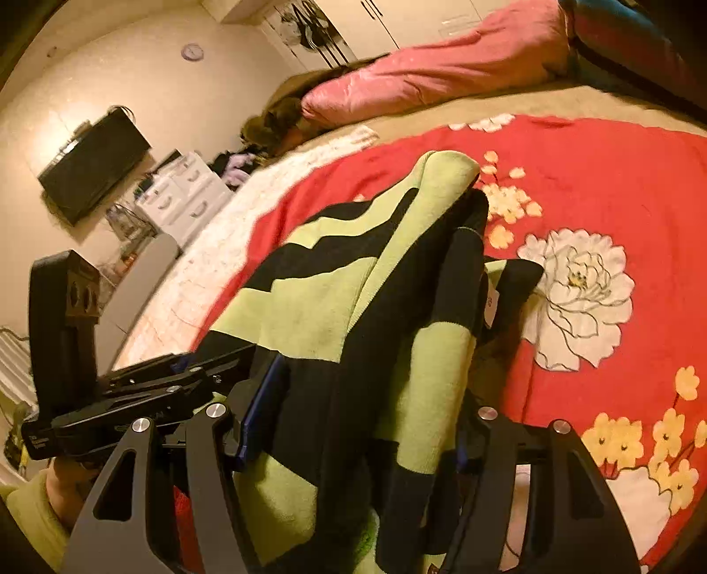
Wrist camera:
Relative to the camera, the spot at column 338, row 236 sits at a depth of 168 mm.
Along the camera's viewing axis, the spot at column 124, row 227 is 1264 mm out.
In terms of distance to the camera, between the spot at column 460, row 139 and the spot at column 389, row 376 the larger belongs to the spot at column 460, row 139.
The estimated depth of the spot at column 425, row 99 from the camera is 524 mm.
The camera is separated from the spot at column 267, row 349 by 135 mm.
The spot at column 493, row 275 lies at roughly 138 mm from the camera.
